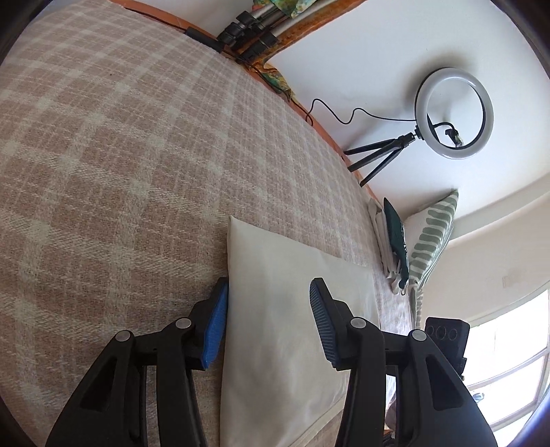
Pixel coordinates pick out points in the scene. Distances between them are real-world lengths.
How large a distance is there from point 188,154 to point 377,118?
413 millimetres

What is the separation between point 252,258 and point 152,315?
2.70 inches

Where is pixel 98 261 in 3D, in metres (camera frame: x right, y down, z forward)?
(-0.073, 0.015, 0.066)

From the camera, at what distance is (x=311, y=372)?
0.126 meters

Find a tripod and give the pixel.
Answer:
[450,113]

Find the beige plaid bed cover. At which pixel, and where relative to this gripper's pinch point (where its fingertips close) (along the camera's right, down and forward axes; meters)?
[120, 155], offset (-0.080, -0.073, -0.044)

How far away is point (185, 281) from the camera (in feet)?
0.316

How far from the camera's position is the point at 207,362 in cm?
6.2

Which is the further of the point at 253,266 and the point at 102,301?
the point at 253,266

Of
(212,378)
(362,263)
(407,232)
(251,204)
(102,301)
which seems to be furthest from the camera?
(407,232)

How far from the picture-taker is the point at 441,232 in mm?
685

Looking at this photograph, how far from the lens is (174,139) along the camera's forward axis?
11.8cm

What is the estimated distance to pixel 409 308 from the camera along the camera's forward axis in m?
0.616

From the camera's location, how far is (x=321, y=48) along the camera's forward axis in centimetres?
26.1

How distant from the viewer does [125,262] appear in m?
0.076

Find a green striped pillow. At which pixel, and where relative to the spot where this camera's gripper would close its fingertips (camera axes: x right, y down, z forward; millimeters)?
[430,241], offset (678, 27, 576)

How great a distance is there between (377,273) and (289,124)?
0.300 m

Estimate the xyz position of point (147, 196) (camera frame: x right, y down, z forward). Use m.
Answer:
(-0.063, -0.015, 0.094)

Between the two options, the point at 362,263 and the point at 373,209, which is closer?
the point at 362,263

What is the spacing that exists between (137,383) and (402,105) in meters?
0.567

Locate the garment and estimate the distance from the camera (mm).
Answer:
(289,309), 134 mm
